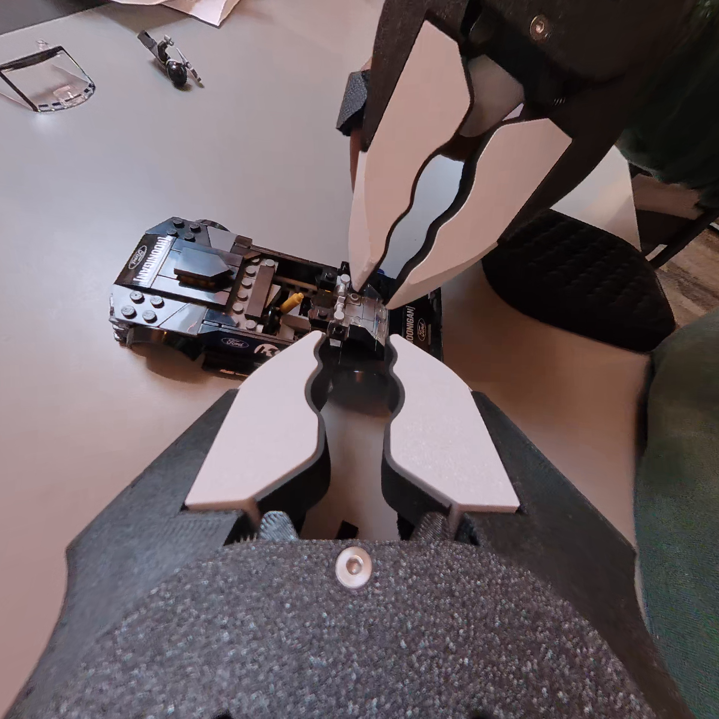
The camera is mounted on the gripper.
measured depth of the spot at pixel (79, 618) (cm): 4.6
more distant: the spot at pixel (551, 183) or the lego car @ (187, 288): lego car @ (187, 288)
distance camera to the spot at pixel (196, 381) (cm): 15.2
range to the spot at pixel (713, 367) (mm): 191
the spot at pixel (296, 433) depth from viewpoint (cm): 7.8
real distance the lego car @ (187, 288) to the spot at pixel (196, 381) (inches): 1.8
